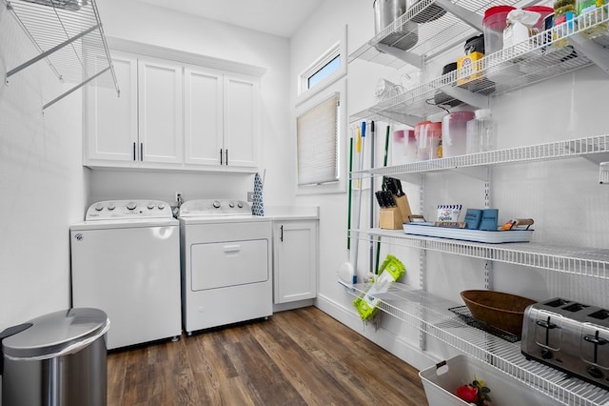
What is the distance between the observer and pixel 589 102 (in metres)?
1.15

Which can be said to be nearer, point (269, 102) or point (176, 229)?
point (176, 229)

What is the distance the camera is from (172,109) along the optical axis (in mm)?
2762

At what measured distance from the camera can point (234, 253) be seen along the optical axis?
2584mm

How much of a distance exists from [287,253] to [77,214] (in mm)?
1662

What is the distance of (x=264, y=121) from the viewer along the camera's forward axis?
349 cm

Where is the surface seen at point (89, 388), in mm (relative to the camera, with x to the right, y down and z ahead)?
(-653, 563, 953)

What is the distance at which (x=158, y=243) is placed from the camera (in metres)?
2.31

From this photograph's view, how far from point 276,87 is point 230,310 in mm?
2402

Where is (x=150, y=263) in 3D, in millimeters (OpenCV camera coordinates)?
(-1117, 439, 2277)

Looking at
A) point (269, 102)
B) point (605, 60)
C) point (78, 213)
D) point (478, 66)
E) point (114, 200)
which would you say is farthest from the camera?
point (269, 102)

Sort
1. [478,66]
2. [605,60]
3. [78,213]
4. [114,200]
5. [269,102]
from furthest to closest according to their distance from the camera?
[269,102]
[114,200]
[78,213]
[478,66]
[605,60]

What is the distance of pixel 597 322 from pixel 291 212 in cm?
278

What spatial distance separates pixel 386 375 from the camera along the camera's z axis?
1.82m

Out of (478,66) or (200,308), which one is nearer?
(478,66)

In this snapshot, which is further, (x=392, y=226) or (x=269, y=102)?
(x=269, y=102)

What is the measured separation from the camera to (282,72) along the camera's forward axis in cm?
356

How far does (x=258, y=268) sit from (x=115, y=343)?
3.69 ft

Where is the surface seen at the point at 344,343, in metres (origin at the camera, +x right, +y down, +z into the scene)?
(0.29, 1.01, 2.25)

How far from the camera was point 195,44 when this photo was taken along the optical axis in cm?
314

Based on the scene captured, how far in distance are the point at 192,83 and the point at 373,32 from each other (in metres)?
1.62

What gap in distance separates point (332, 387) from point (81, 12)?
2066 millimetres

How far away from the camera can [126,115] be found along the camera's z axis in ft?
8.53
